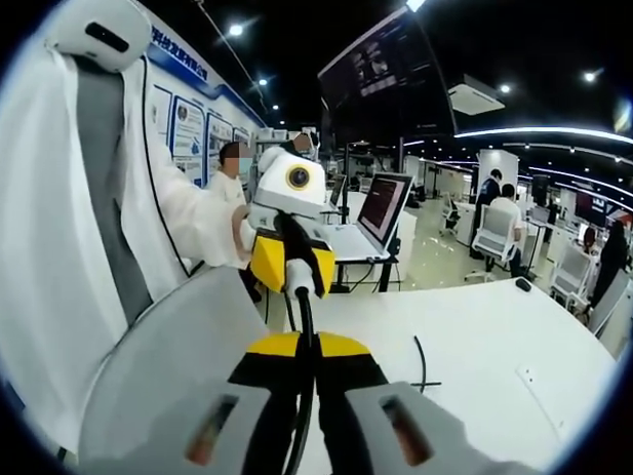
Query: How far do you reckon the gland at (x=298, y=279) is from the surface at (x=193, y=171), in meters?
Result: About 2.22 meters
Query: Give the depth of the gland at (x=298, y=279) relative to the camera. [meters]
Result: About 0.16 meters
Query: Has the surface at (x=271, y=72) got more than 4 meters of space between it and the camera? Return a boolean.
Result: False
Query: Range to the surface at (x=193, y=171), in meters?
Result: About 1.86 meters
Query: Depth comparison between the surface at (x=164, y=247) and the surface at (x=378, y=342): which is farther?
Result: The surface at (x=378, y=342)
